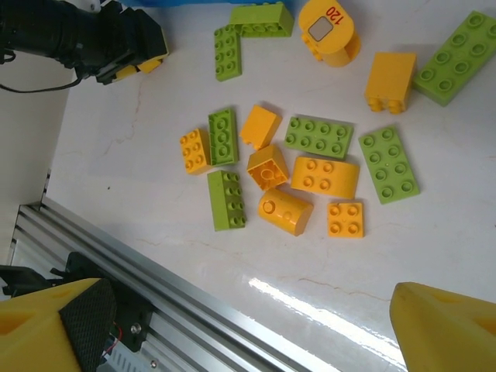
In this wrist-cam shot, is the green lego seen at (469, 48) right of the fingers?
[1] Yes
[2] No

1

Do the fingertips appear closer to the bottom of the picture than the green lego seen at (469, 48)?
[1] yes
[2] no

1

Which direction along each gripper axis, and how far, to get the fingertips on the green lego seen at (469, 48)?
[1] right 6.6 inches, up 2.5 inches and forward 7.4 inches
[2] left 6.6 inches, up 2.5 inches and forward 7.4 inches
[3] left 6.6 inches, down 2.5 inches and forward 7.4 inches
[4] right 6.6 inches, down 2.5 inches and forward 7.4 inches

1

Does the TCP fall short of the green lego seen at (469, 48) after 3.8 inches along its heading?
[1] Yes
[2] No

1

